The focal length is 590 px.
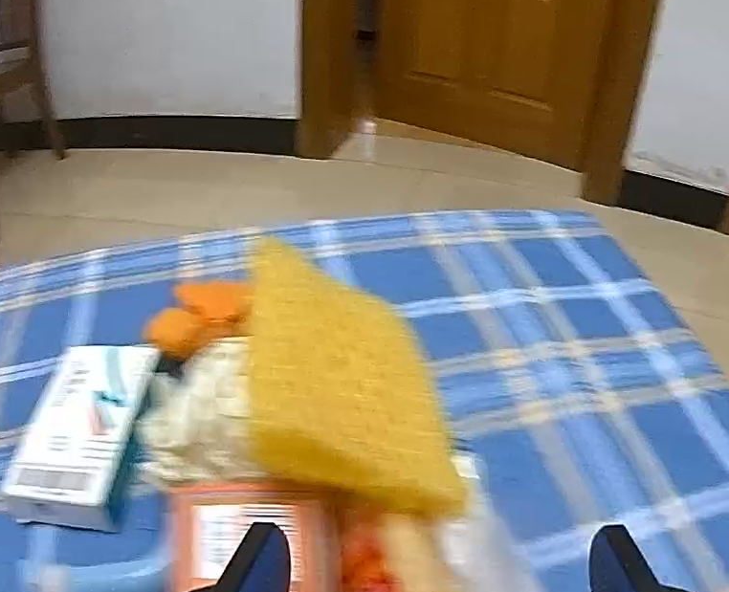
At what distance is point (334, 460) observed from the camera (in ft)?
0.483

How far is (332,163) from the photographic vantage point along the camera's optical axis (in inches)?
72.65

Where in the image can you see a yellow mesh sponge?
(340, 391)

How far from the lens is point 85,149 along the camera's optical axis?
2.063 metres

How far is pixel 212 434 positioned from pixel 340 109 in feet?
5.968

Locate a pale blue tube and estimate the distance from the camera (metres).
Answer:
(91,582), 0.171 metres

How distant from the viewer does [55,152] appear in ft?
6.556

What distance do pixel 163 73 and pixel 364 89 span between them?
2.614ft

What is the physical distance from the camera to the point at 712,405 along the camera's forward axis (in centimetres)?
25.4

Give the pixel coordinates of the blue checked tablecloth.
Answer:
(550,420)

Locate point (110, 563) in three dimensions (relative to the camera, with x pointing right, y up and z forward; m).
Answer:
(-0.101, -0.097, 0.194)

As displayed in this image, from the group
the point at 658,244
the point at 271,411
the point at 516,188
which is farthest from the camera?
the point at 516,188

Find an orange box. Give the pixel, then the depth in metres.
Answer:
(312, 590), 0.138 metres

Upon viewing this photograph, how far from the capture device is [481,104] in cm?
189.6

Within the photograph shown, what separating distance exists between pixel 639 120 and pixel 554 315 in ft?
4.743

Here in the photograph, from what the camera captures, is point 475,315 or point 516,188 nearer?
point 475,315

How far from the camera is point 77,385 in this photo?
244 millimetres

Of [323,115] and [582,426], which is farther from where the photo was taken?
[323,115]

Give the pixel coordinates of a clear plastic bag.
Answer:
(502, 573)

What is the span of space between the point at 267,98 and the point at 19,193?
0.931m

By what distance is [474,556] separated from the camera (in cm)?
16.5

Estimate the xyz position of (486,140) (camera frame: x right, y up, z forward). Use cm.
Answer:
(40.5, 54.6, 195.7)

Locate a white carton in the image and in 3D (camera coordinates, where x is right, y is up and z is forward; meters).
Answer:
[86, 434], at (-0.117, -0.053, 0.221)
